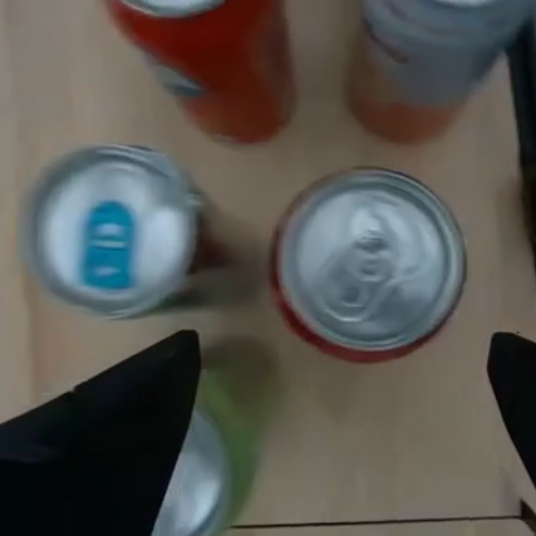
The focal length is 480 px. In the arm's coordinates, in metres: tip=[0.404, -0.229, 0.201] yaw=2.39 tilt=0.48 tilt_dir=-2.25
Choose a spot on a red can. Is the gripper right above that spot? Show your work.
Red can: pixel (369, 265)
Going straight down, the gripper lands at: (343, 351)
Offset right in the picture: about 0.009 m
Offset up in the picture: about 0.026 m
Picture right, in the arm's axes = (cos(yaw), sin(yaw)) = (cos(2.39), sin(2.39)) = (-0.731, 0.683)
Picture up, in the arm's axes = (-sin(yaw), cos(yaw)) = (-0.683, -0.731)
Move = offset right * picture right + offset up * picture up = 0.009 * (-0.731, 0.683) + 0.026 * (-0.683, -0.731) = (-0.024, -0.013) m
Goal = tip + move = (0.404, -0.229) + (-0.024, -0.013) = (0.380, -0.242) m
Distance to move = sqrt((-0.024)^2 + (-0.013)^2) = 0.027 m
Lined up (within 0.02 m)? 0.027 >= 0.02, so no
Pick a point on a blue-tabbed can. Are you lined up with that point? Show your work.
Blue-tabbed can: pixel (109, 231)
Going straight down, the gripper lands at: (343, 351)
Offset right in the picture: about -0.067 m
Offset up in the picture: about 0.034 m
Picture right, in the arm's axes = (cos(yaw), sin(yaw)) = (cos(2.39), sin(2.39)) = (-0.731, 0.683)
Picture up, in the arm's axes = (-sin(yaw), cos(yaw)) = (-0.683, -0.731)
Move = offset right * picture right + offset up * picture up = -0.067 * (-0.731, 0.683) + 0.034 * (-0.683, -0.731) = (0.026, -0.071) m
Goal = tip + move = (0.404, -0.229) + (0.026, -0.071) = (0.430, -0.300) m
Distance to move = sqrt(0.026^2 + (-0.071)^2) = 0.076 m
Lined up (within 0.02 m)? 0.076 >= 0.02, so no
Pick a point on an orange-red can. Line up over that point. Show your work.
Orange-red can: pixel (206, 60)
Going straight down, the gripper lands at: (343, 351)
Offset right in the picture: about -0.048 m
Offset up in the picture: about 0.103 m
Picture right, in the arm's axes = (cos(yaw), sin(yaw)) = (cos(2.39), sin(2.39)) = (-0.731, 0.683)
Picture up, in the arm's axes = (-sin(yaw), cos(yaw)) = (-0.683, -0.731)
Move = offset right * picture right + offset up * picture up = -0.048 * (-0.731, 0.683) + 0.103 * (-0.683, -0.731) = (-0.035, -0.108) m
Goal = tip + move = (0.404, -0.229) + (-0.035, -0.108) = (0.369, -0.337) m
Distance to move = sqrt((-0.035)^2 + (-0.108)^2) = 0.114 m
Lined up to begin with (within 0.02 m)? 0.114 >= 0.02, so no
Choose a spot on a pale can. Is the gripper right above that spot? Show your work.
Pale can: pixel (436, 52)
Going straight down, the gripper lands at: (343, 351)
Offset right in the picture: about 0.035 m
Offset up in the picture: about 0.105 m
Picture right, in the arm's axes = (cos(yaw), sin(yaw)) = (cos(2.39), sin(2.39)) = (-0.731, 0.683)
Picture up, in the arm's axes = (-sin(yaw), cos(yaw)) = (-0.683, -0.731)
Move = offset right * picture right + offset up * picture up = 0.035 * (-0.731, 0.683) + 0.105 * (-0.683, -0.731) = (-0.097, -0.053) m
Goal = tip + move = (0.404, -0.229) + (-0.097, -0.053) = (0.307, -0.282) m
Distance to move = sqrt((-0.097)^2 + (-0.053)^2) = 0.111 m
Lined up (within 0.02 m)? 0.111 >= 0.02, so no
